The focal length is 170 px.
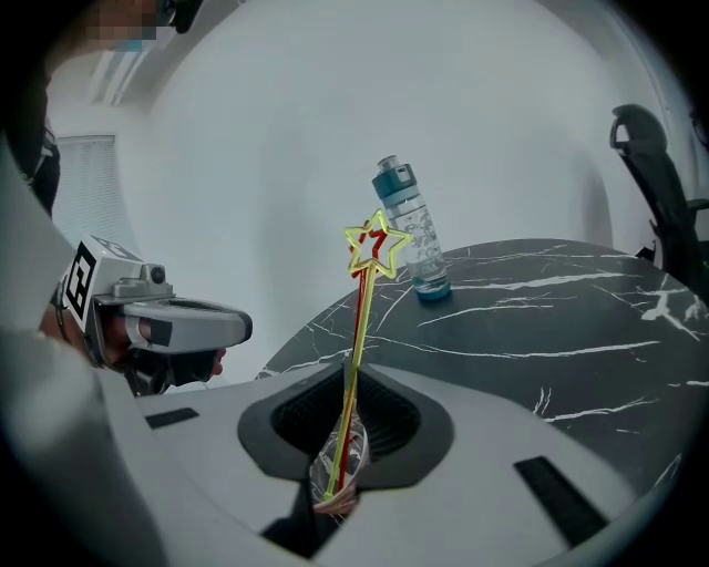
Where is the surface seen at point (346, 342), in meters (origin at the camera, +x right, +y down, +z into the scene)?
(-0.016, 0.119, 0.312)

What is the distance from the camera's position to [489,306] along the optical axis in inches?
8.64

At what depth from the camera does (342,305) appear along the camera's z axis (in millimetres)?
480

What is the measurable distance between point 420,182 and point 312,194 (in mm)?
379

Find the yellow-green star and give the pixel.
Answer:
(377, 245)

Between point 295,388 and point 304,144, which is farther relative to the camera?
point 304,144

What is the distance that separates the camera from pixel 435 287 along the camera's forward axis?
28.7cm

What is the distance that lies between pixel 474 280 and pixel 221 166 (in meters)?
0.987

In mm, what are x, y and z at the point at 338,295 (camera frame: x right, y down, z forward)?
(-64, 56, 670)

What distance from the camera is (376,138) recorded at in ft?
1.527

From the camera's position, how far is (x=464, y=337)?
198mm

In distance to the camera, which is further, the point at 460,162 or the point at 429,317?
the point at 460,162

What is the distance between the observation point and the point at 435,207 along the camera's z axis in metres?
0.526

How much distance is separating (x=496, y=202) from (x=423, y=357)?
654 mm

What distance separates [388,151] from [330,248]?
40.1cm

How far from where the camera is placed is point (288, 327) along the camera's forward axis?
29.54 inches

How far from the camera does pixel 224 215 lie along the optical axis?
603 millimetres

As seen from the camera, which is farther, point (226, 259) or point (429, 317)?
point (226, 259)
